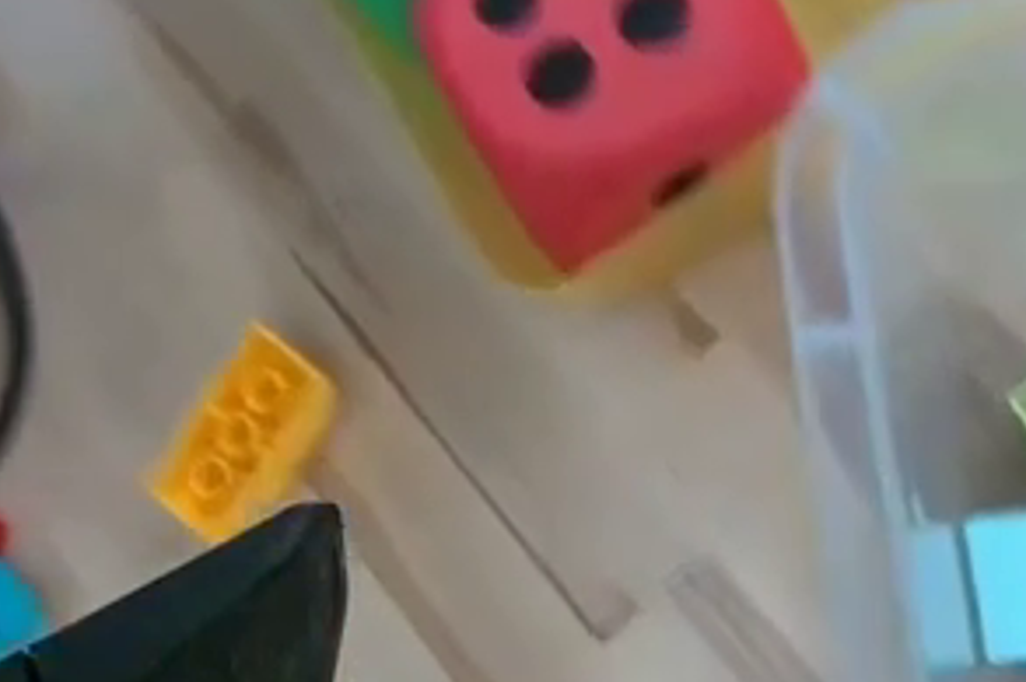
- If this photo were rotated 180 degrees, would the yellow block near (x=253, y=431) end up right of centre?
- yes
- Suppose a calibration error shifted a marker from the red block near (x=604, y=26) to the yellow block near (x=253, y=431). In which direction is the shift, right or left?
- left
